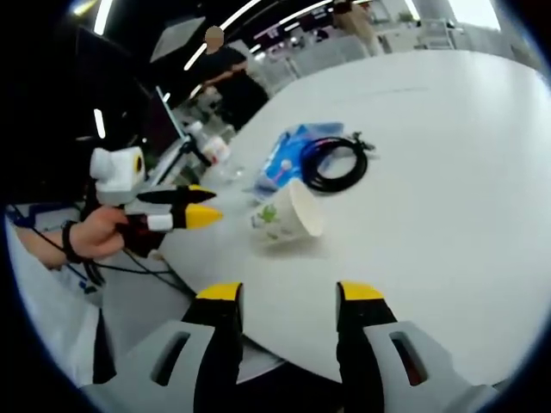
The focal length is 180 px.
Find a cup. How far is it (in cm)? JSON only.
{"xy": [287, 213], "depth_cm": 19.2}
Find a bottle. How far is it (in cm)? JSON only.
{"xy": [213, 148], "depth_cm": 38.6}
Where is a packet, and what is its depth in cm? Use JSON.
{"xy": [297, 155], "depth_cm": 31.0}
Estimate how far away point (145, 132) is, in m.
0.65
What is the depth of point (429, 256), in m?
0.13
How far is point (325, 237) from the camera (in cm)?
21.4
